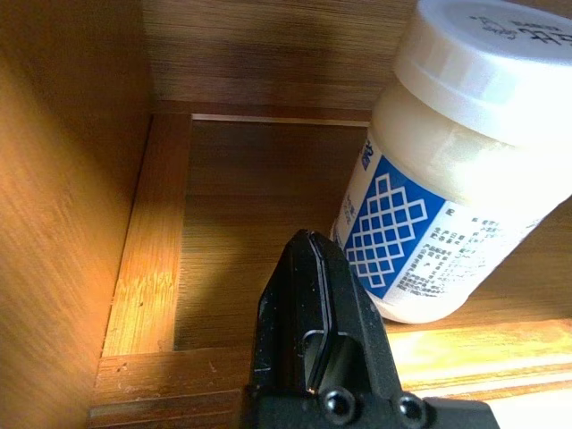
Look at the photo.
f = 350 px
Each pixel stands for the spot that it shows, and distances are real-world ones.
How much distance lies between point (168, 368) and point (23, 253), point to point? 0.061 m
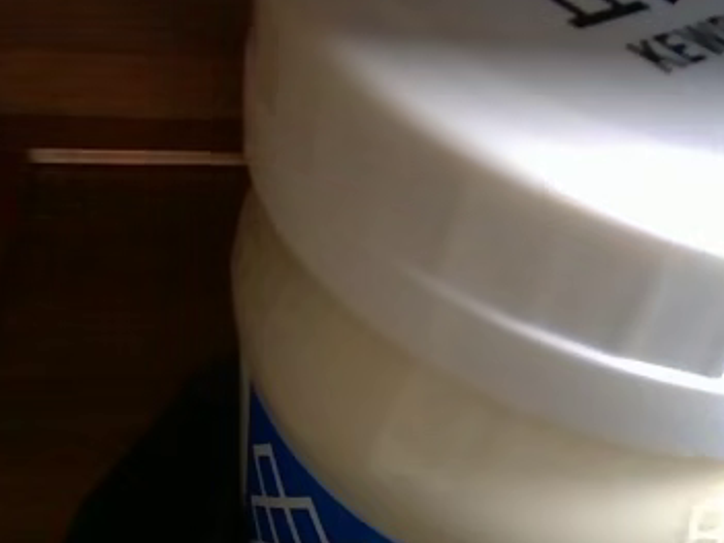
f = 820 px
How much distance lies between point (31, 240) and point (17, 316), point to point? 0.022 m
